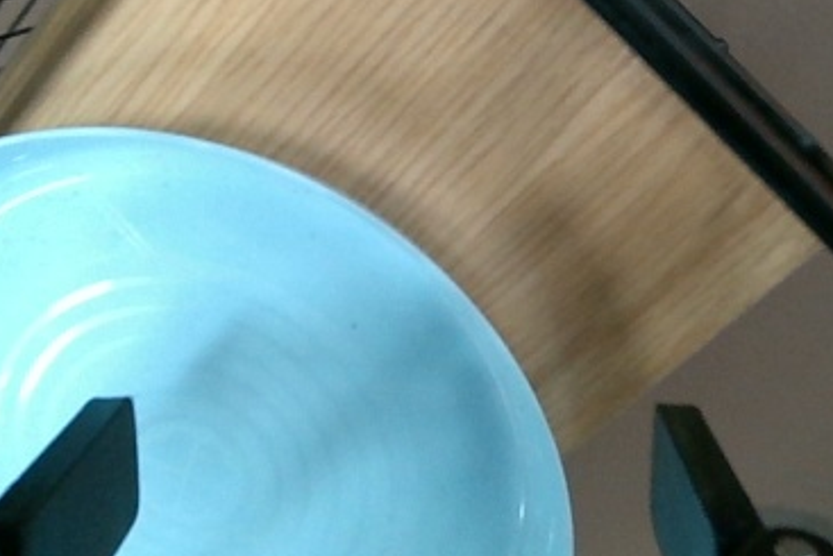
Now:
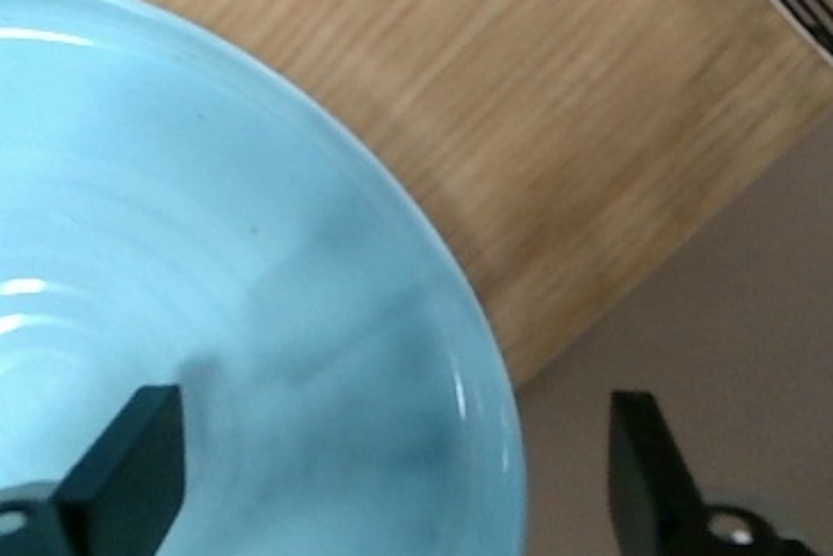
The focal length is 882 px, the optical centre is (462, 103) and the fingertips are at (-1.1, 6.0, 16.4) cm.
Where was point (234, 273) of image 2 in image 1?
[339, 362]
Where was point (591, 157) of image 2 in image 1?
[629, 274]
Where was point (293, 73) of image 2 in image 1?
[386, 205]
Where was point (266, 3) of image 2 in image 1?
[367, 147]
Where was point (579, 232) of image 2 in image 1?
[619, 334]
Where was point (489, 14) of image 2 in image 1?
[547, 161]
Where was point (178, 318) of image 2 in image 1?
[292, 398]
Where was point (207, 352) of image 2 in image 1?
[316, 428]
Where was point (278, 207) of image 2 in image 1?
[372, 309]
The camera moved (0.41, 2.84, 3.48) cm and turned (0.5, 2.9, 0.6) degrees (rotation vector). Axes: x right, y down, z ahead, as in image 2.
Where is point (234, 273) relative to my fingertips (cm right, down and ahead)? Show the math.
Same point in image 1: (339, 362)
Lens distortion: small
With the camera's turn undone = (339, 362) rotated by (-0.5, -2.9, -0.6) degrees = (296, 374)
Disparity in y = 374 - 273 = 101 px
Pixels from centre = 374 - 103 = 271 px
Depth = (focal length * move down - pixels from centre * move ahead) / disparity = (882 * 2.84 - 271 * 3.48) / 101 = (2504.88 - 943.08) / 101 = 1561.8 / 101 = 15.5 cm
Right of the camera = (x - centre x) * depth / focal length = (234 - 462) * 15.5 / 882 = -4.0 cm
Down from the camera = (y - centre y) * depth / focal length = (273 - 103) * 15.5 / 882 = 3.0 cm
From the fingertips = (right, down, depth) - fingertips = (-4.0, 3.0, 15.5) - (-1.1, 6.0, 16.4) = (-2.9, -3.0, -0.9) cm
Between the fingers? no
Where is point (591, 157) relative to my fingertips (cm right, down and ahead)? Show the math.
Same point in image 1: (629, 274)
Lens distortion: small
With the camera's turn undone = (629, 274) rotated by (-0.5, -2.9, -0.6) degrees = (585, 279)
Disparity in y = 279 - 157 = 122 px
Pixels from centre = 279 - 103 = 176 px
Depth = (focal length * move down - pixels from centre * move ahead) / disparity = (882 * 2.84 - 176 * 3.48) / 122 = (2504.88 - 612.48) / 122 = 1892.4 / 122 = 15.5 cm
Right of the camera = (x - centre x) * depth / focal length = (591 - 462) * 15.5 / 882 = 2.3 cm
Down from the camera = (y - centre y) * depth / focal length = (157 - 103) * 15.5 / 882 = 0.9 cm
From the fingertips = (right, down, depth) - fingertips = (2.3, 0.9, 15.5) - (-1.1, 6.0, 16.4) = (3.4, -5.1, -0.9) cm
Between the fingers? no
